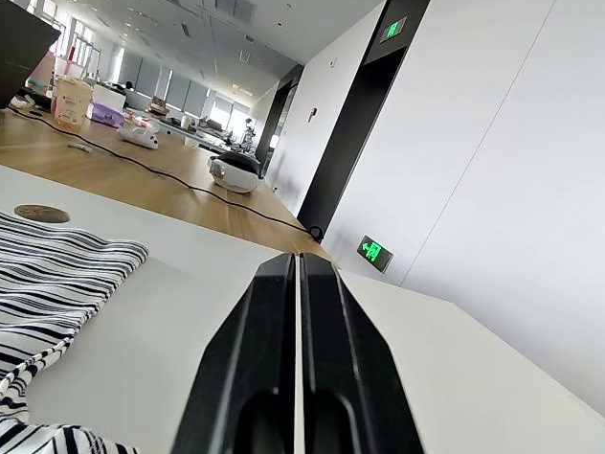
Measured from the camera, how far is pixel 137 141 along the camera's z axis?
3.160 ft

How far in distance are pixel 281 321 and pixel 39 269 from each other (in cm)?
26.5

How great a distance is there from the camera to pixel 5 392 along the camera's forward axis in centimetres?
12.9

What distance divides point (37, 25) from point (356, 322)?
2.964 feet

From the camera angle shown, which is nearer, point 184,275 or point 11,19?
point 184,275

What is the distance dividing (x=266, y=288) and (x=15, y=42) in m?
0.87

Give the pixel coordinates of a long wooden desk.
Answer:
(111, 169)

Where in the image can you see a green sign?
(370,251)

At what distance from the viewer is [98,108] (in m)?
1.05

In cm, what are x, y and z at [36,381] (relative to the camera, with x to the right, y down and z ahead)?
(-13.9, 8.1, 14.5)

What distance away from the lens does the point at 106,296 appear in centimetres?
23.1

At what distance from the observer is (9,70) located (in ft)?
2.07

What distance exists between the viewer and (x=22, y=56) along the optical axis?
0.64m

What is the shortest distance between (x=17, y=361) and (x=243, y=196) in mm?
724

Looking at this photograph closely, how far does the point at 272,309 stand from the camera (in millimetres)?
65

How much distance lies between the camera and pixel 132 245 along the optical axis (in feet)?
1.07

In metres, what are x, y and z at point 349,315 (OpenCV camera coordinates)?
(0.011, 0.020, 0.065)

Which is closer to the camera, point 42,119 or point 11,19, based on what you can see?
point 11,19
